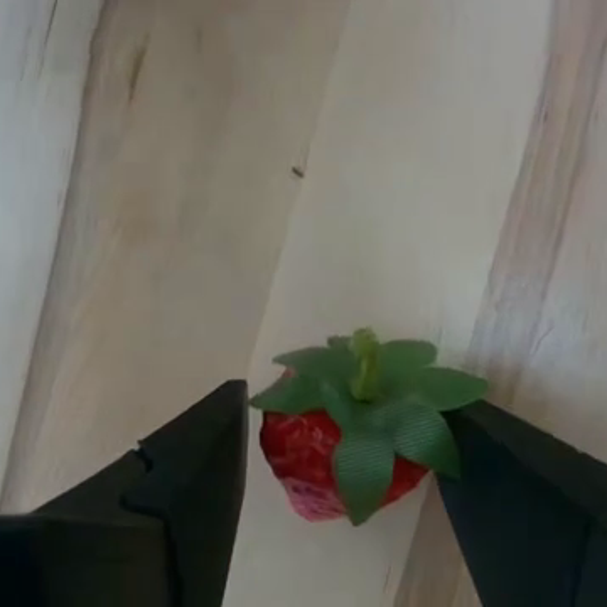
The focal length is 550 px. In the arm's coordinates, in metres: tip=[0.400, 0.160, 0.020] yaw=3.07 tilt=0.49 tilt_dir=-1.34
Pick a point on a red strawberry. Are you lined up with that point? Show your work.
Red strawberry: at (297, 437)
Spot straight below the gripper: (340, 404)
Gap right in the picture ≈ -0.006 m
Gap up in the picture ≈ -0.005 m
Picture right, in the arm's axes = (cos(yaw), sin(yaw)) = (cos(3.07), sin(3.07)) = (-0.997, 0.072)
Picture up, in the arm's axes = (-sin(yaw), cos(yaw)) = (-0.072, -0.997)
Move = gap right × picture right + gap up × picture up = -0.006 × (-0.997, 0.072) + (-0.005) × (-0.072, -0.997) = (0.006, 0.005) m
Goal = tip + move = (0.400, 0.160) + (0.006, 0.005) = (0.406, 0.165) m
Distance to move = √(0.006² + 0.005²) = 0.008 m
Lined up (within 0.02 m)? 0.008 < 0.02, so yes
